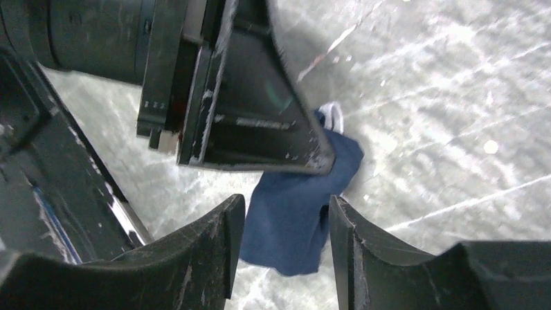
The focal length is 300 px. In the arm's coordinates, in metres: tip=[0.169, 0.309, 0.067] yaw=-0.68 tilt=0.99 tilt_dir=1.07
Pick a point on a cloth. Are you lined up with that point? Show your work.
Cloth: at (286, 221)
Going straight down, the gripper lands at: (301, 201)
Offset right in the picture ≈ -0.009 m
Offset up in the picture ≈ -0.011 m
Picture right, in the arm's axes = (cos(yaw), sin(yaw)) = (cos(-0.68), sin(-0.68)) = (0.778, -0.629)
Picture up, in the arm's axes = (-sin(yaw), cos(yaw)) = (0.629, 0.778)
Move = offset right × picture right + offset up × picture up = -0.009 × (0.778, -0.629) + (-0.011) × (0.629, 0.778) = (-0.014, -0.003) m
Goal = tip + move = (0.169, 0.309) + (-0.014, -0.003) = (0.155, 0.306) m
Length of the move = √((-0.014)² + (-0.003)²) = 0.014 m
Lined up (within 0.02 m)? 0.014 < 0.02, so yes
